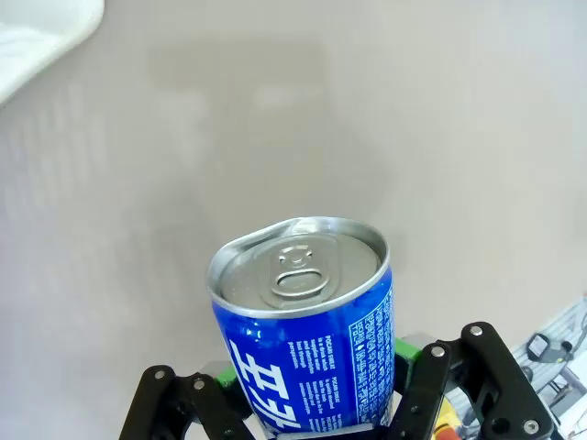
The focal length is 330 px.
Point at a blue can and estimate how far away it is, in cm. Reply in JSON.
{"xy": [307, 338], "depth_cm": 8.1}
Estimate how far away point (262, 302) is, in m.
0.087
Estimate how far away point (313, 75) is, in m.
0.141
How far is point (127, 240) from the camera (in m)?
0.157
